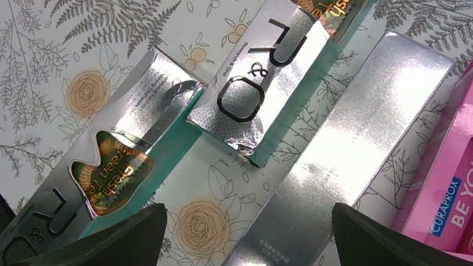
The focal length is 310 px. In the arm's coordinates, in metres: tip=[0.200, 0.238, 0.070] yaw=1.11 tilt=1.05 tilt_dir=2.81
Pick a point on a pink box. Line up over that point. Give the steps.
Pink box: at (456, 180)
Going straight down, the gripper lands at: (254, 212)
Offset right in the picture ≈ 0.103 m
Offset up in the picture ≈ 0.015 m
Picture right, in the arm's axes = (cos(yaw), sin(yaw)) = (cos(1.11), sin(1.11)) = (0.445, 0.896)
Picture up, in the arm's axes = (-sin(yaw), cos(yaw)) = (-0.896, 0.445)
Move = offset right * picture right + offset up * picture up = 0.103 * (0.445, 0.896) + 0.015 * (-0.896, 0.445) = (0.032, 0.099) m
Goal = tip + move = (0.200, 0.238) + (0.032, 0.099) = (0.232, 0.337) m
Distance to move = sqrt(0.032^2 + 0.099^2) = 0.104 m
Lined up to begin with (within 0.02 m)? 0.104 >= 0.02, so no
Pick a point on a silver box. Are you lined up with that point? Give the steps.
Silver box: at (402, 72)
Going straight down, the gripper lands at: (254, 212)
Offset right in the picture ≈ 0.078 m
Offset up in the picture ≈ 0.069 m
Picture right, in the arm's axes = (cos(yaw), sin(yaw)) = (cos(1.11), sin(1.11)) = (0.445, 0.896)
Picture up, in the arm's axes = (-sin(yaw), cos(yaw)) = (-0.896, 0.445)
Move = offset right * picture right + offset up * picture up = 0.078 * (0.445, 0.896) + 0.069 * (-0.896, 0.445) = (-0.027, 0.101) m
Goal = tip + move = (0.200, 0.238) + (-0.027, 0.101) = (0.173, 0.339) m
Distance to move = sqrt((-0.027)^2 + 0.101^2) = 0.105 m
Lined up (within 0.02 m)? 0.105 >= 0.02, so no
